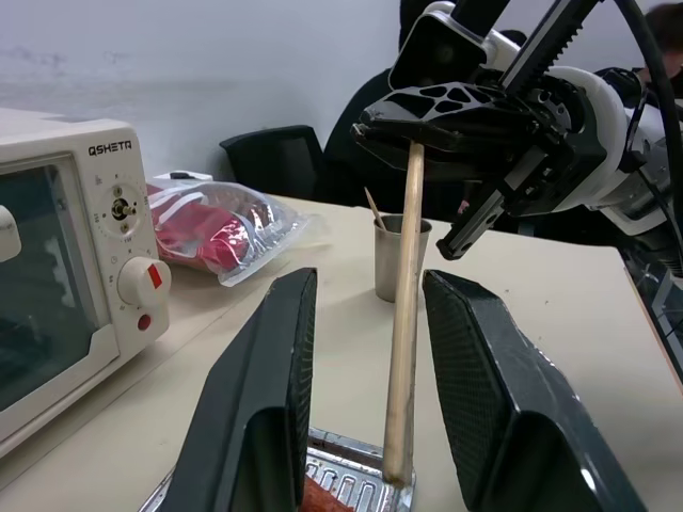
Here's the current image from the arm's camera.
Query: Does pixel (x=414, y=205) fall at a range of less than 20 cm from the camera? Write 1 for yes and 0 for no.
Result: 1
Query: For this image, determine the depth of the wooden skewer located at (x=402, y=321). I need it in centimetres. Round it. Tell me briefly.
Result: Looks like 9 cm.
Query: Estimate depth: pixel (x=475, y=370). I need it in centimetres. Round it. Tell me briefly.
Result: 7 cm, roughly.
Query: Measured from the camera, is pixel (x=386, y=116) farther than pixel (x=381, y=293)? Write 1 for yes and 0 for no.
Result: 0
